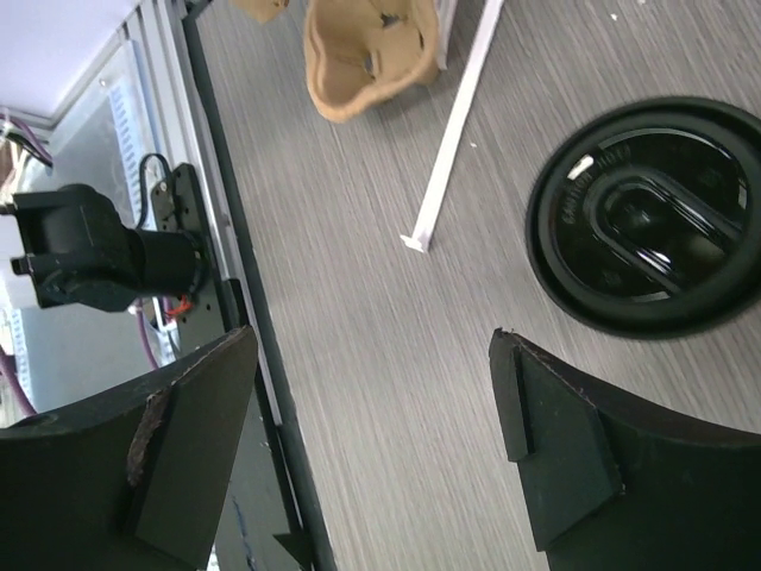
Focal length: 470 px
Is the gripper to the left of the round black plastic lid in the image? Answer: Yes.
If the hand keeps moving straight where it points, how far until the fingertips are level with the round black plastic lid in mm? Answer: 36
